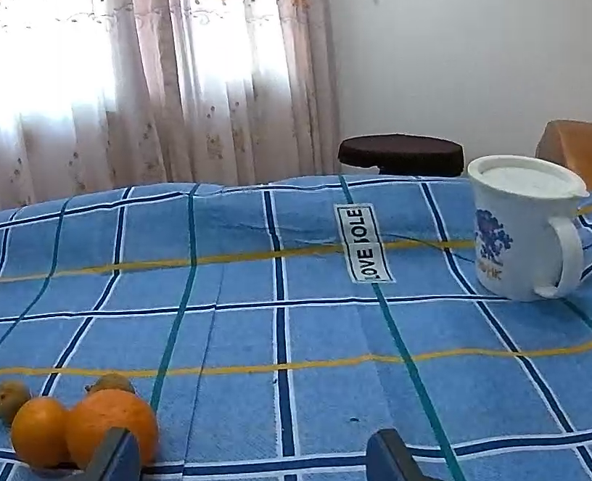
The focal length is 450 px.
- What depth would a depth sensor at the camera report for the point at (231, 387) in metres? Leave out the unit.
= 0.240
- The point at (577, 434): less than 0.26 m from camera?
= Yes.
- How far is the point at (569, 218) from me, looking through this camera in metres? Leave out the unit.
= 0.280
